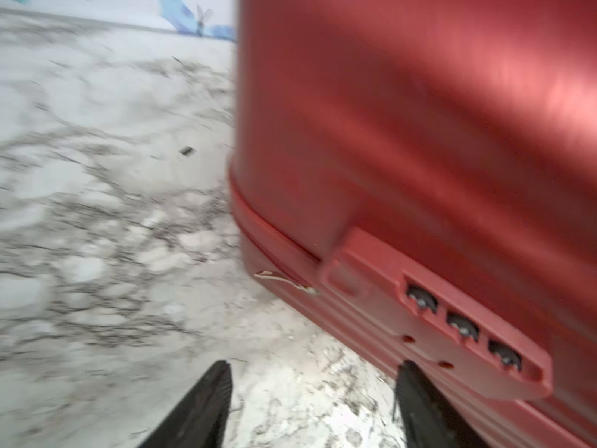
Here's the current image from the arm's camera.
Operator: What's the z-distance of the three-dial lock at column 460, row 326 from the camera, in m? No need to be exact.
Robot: 0.11 meters
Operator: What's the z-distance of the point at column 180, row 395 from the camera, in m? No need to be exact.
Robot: 0.20 meters
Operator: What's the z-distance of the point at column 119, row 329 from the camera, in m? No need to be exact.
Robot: 0.21 meters
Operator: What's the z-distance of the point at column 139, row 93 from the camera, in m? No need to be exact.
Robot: 0.33 meters
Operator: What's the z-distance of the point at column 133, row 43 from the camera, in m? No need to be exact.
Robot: 0.37 meters
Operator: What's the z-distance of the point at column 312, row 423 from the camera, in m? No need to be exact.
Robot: 0.20 meters
